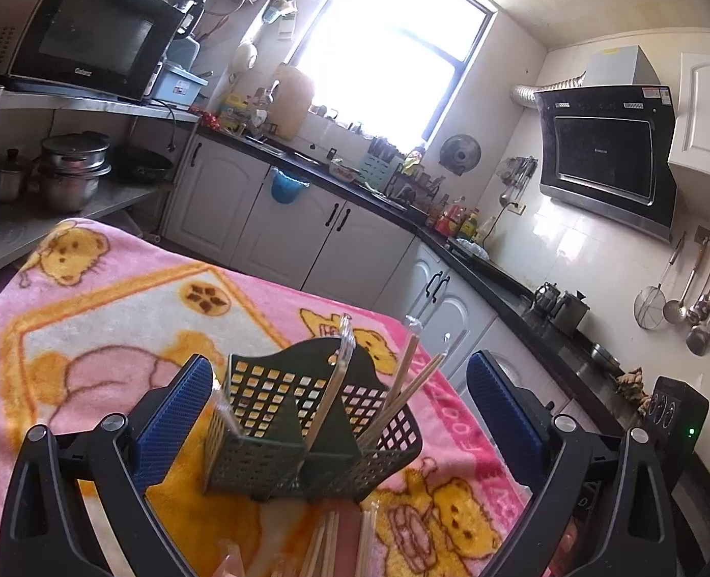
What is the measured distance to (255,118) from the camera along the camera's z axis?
150.8 cm

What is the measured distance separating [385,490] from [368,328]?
15.75 inches

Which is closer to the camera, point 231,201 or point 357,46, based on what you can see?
point 231,201

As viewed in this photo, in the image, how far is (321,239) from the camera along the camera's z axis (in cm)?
156.1

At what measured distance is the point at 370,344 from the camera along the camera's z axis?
624 millimetres

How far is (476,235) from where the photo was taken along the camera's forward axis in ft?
6.054

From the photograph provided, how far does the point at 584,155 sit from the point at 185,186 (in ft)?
6.435

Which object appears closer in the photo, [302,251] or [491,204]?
[302,251]

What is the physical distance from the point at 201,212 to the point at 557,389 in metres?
1.612

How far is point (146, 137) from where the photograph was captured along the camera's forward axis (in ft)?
3.907

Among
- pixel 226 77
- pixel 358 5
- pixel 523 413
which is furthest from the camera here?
pixel 358 5

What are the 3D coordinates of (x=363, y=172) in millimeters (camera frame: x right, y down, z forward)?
(62, -750, 1939)

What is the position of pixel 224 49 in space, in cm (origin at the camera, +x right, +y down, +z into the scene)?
(-69.9, -131.8, 124.5)

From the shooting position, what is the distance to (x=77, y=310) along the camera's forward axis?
0.923 ft

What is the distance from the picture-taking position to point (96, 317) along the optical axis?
0.297 meters

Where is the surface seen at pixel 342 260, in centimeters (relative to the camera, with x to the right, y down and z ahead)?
(-6.3, -14.6, 162.5)

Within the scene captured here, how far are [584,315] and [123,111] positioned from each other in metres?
1.816

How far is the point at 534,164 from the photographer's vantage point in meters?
1.670

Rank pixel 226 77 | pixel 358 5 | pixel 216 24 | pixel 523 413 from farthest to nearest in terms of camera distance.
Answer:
pixel 358 5
pixel 226 77
pixel 216 24
pixel 523 413

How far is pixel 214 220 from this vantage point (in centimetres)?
144.2

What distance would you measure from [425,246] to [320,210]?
1.776 feet

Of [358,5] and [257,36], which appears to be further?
[358,5]
